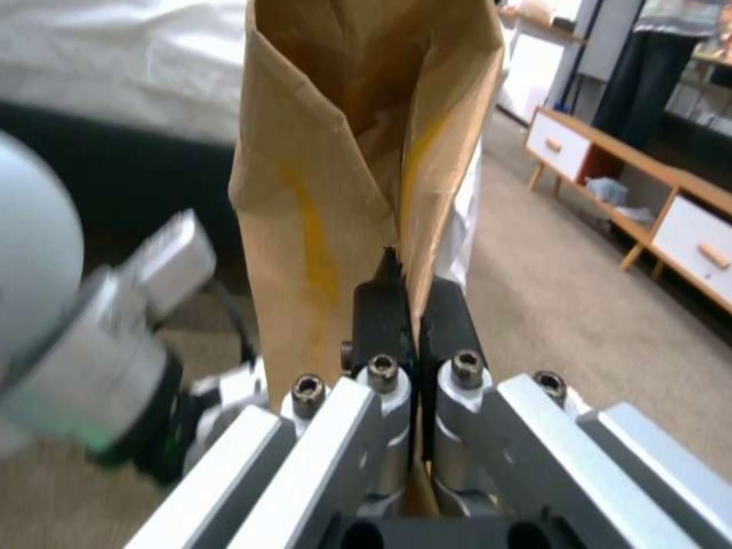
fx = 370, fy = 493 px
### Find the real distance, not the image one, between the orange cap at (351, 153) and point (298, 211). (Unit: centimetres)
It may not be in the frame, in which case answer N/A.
N/A

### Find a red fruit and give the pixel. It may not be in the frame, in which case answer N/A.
N/A

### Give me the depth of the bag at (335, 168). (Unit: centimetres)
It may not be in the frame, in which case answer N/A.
About 12.5 centimetres

